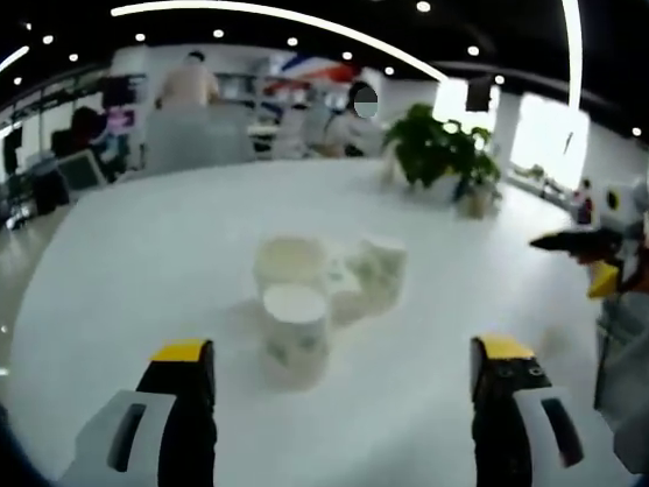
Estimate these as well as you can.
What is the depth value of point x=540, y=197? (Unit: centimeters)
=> 202.7 centimeters or so.
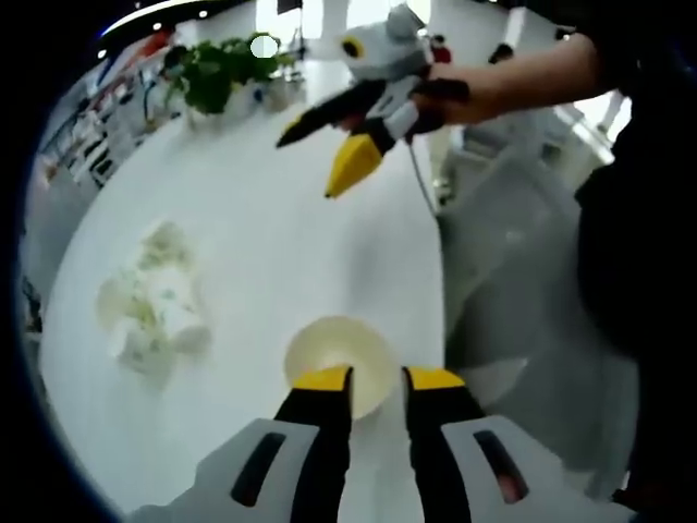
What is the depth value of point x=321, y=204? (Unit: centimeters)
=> 33.1 centimeters or so.
